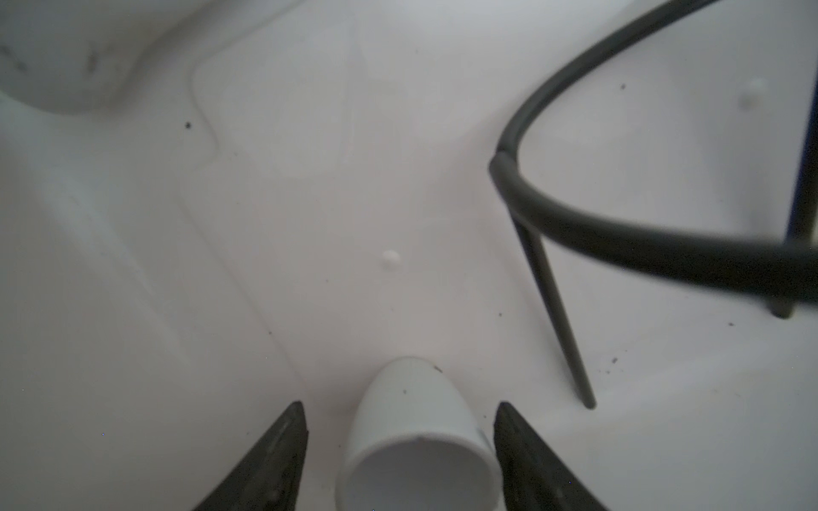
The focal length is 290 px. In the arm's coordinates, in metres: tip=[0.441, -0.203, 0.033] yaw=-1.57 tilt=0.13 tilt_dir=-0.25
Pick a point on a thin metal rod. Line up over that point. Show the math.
Thin metal rod: pixel (541, 275)
Going straight down, the gripper lands at: (394, 376)
Offset right in the picture ~ 0.050 m
Offset up in the picture ~ 0.041 m
Picture right, in the arm's axes = (cos(yaw), sin(yaw)) = (cos(-1.57), sin(-1.57)) = (0.001, -1.000)
Picture up, in the arm's axes = (-sin(yaw), cos(yaw)) = (1.000, 0.001)
Move = offset right * picture right + offset up * picture up = 0.050 * (0.001, -1.000) + 0.041 * (1.000, 0.001) = (0.041, -0.050) m
New position = tip + move = (0.441, -0.203) + (0.041, -0.050) = (0.482, -0.253) m
Length of the move = sqrt(0.041**2 + (-0.050)**2) = 0.065 m
Lined up before moving (within 0.02 m)? 0.065 >= 0.02, so no
